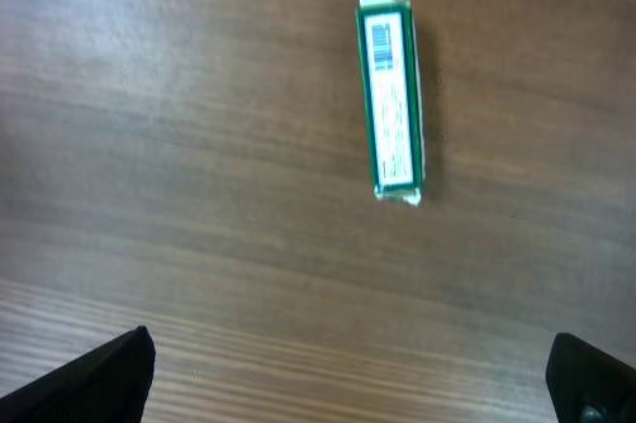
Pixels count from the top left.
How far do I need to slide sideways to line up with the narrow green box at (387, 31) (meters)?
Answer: Probably 0.016 m right.
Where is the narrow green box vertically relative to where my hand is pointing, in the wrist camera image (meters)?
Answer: Approximately 0.064 m up.
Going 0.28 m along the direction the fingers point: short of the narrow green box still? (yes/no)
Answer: No
